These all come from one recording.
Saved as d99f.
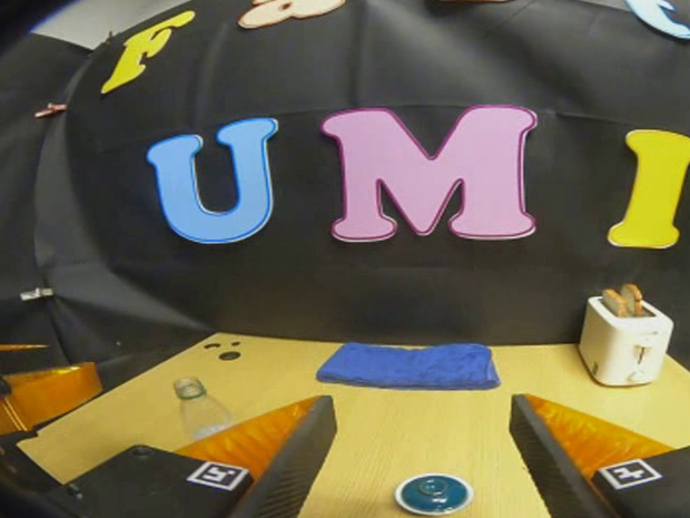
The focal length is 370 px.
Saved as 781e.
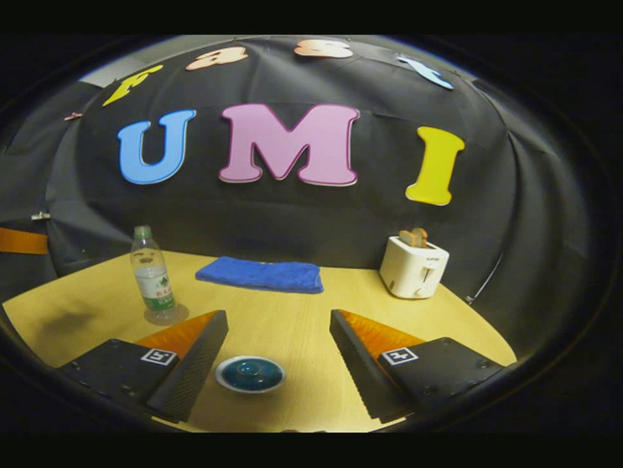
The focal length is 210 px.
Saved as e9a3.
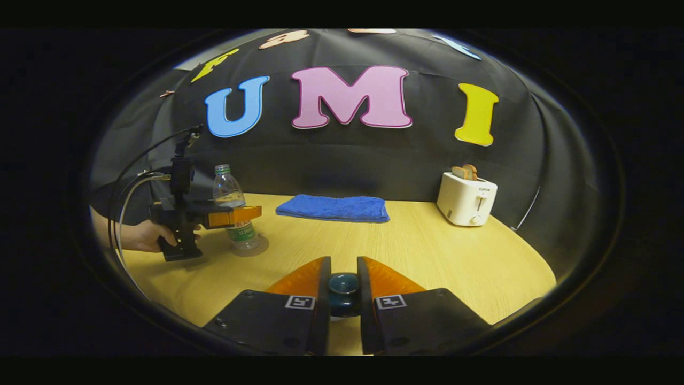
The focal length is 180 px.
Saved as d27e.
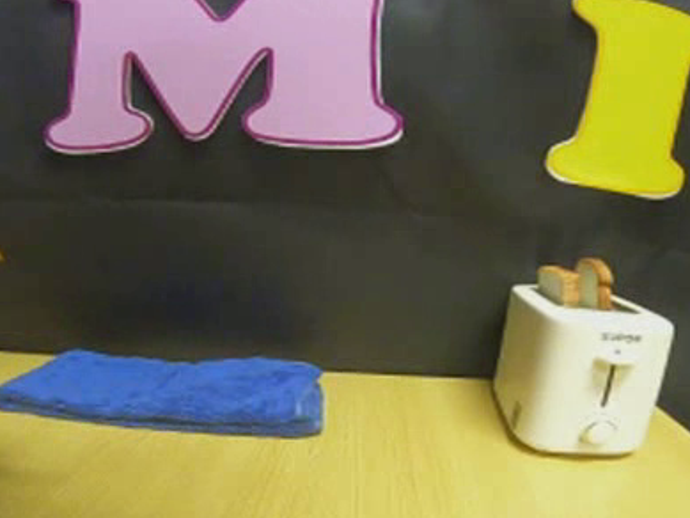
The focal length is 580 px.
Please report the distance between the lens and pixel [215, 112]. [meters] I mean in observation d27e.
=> About 0.583 m
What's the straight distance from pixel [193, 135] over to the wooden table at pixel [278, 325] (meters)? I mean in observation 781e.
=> About 0.650 m
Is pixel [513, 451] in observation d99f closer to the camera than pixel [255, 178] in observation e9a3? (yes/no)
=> Yes
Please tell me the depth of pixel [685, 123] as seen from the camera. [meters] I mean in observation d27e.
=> About 0.555 m
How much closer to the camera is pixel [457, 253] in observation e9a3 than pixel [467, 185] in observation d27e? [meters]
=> 0.296 m
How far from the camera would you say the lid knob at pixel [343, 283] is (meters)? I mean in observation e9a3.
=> About 0.102 m
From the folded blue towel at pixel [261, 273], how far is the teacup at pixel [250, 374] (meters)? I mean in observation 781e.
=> About 0.378 m
